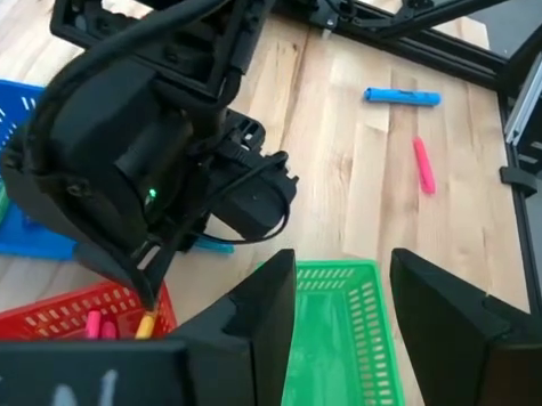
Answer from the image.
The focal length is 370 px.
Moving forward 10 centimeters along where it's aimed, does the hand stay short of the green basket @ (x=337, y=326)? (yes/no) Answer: Yes
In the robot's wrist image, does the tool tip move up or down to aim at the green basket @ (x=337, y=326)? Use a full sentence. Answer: To point right at the green basket @ (x=337, y=326), the image-frame shift for the gripper is down.
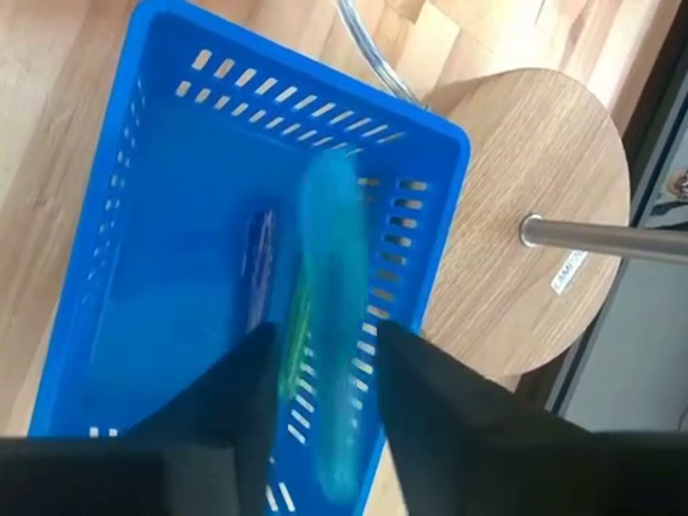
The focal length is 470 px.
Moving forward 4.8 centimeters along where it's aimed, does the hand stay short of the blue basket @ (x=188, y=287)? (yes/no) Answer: Yes
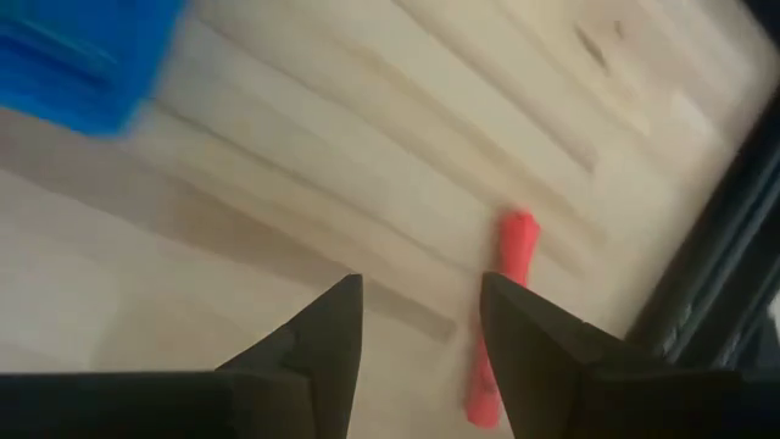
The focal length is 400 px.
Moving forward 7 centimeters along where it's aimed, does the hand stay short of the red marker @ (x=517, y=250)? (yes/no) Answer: Yes
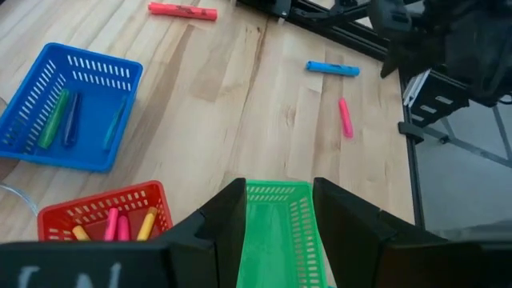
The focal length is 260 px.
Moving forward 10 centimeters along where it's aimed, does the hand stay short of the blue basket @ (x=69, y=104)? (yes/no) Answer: Yes
